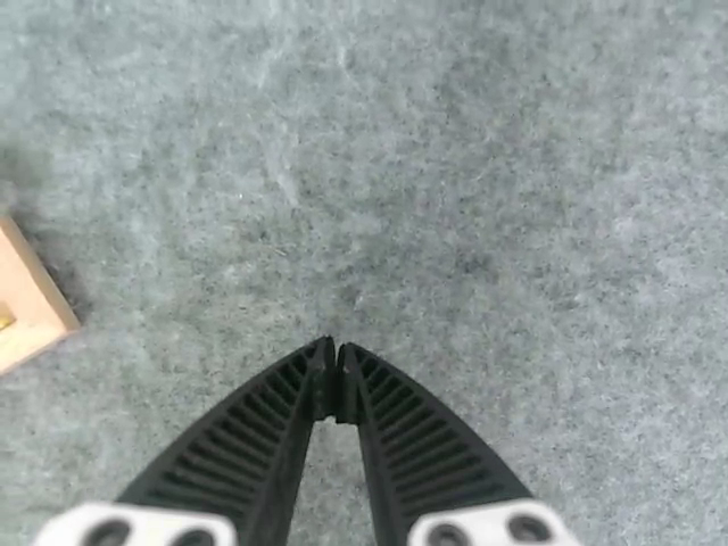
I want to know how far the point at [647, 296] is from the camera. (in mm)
171 mm, roughly.
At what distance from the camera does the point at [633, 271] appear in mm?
Approximately 171 mm.
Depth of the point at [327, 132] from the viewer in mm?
I'd say 159 mm.
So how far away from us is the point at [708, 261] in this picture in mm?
It's roughly 173 mm from the lens.
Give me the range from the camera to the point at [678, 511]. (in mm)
About 173 mm from the camera.
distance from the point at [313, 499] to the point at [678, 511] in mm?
Approximately 123 mm.
